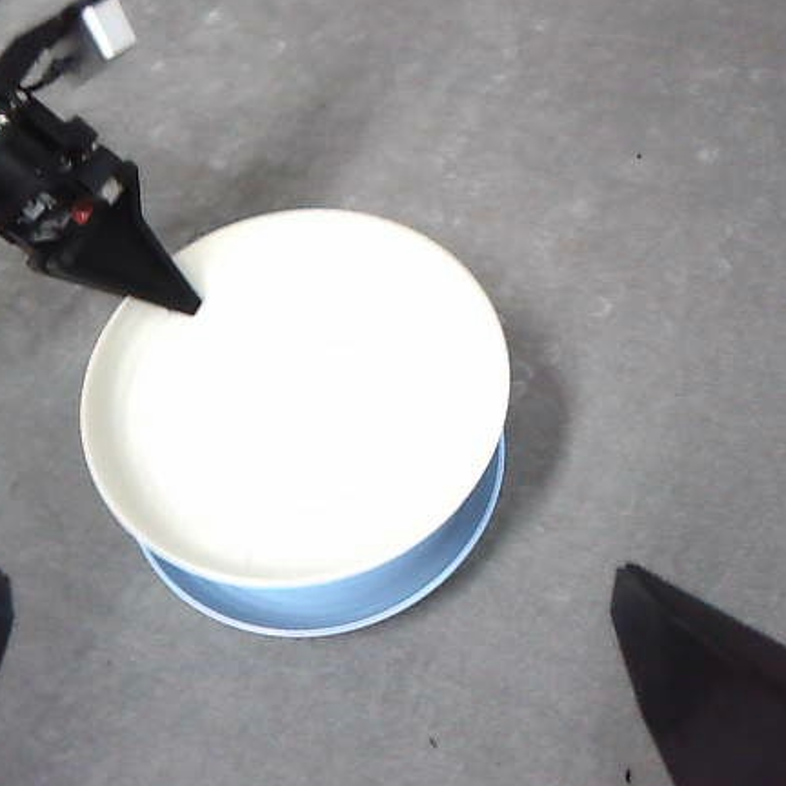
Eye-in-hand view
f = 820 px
Input: how wide is the white plate, more than 11 centimetres?
Output: yes
Input: Depth estimate for the white plate, please. Give it in centimetres.
Output: approximately 39.4 centimetres
